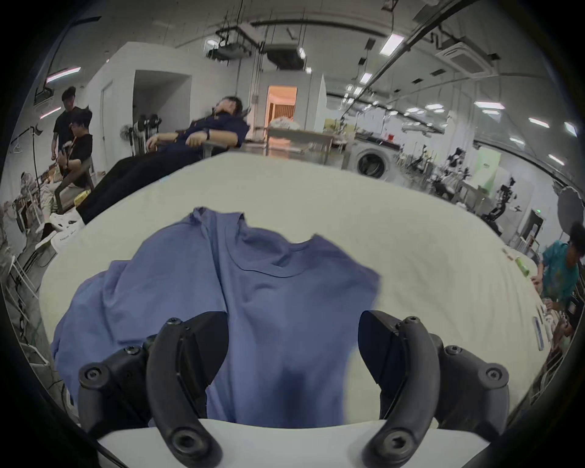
> What is the distance between the camera and the point at (x=282, y=318)? Tell me briefly.
About 7.7 inches from the camera.
> Determine the additional camera distance of the point at (x=239, y=93) over the point at (x=191, y=310). Answer in a sentence.
I'd say 178.2 inches.
> Depth-wise, the point at (x=145, y=264) or the point at (x=442, y=189): which comes first? Answer in a sentence.
The point at (x=145, y=264) is closer.
> What distance is the point at (x=251, y=215) from the camera at? Tell me briefly.
15.2 inches, roughly.
> What's the distance from my viewpoint to the point at (x=258, y=382)? Answer in a sentence.
The point at (x=258, y=382) sits about 5.3 inches away.
> how far the point at (x=442, y=189) from the point at (x=239, y=93)
Tell me briefly.
Best guess: 286.6 inches.
> What's the straight distance from the point at (x=191, y=310) over to the point at (x=251, y=215)? Tell me briefly.
Estimated: 9.9 inches.
